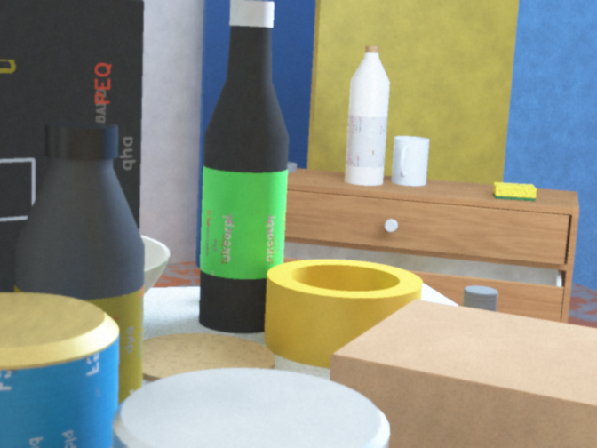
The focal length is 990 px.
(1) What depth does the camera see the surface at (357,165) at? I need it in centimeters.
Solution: 225.5 cm
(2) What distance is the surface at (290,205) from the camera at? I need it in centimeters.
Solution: 221.8 cm
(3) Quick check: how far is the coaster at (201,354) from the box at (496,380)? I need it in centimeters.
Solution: 23.1 cm
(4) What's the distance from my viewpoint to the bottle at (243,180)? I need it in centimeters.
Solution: 68.3 cm
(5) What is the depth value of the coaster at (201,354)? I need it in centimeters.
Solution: 64.2 cm
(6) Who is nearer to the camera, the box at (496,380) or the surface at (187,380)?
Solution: the surface at (187,380)
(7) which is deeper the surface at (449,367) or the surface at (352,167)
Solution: the surface at (352,167)
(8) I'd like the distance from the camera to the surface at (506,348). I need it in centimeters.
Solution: 52.3 cm
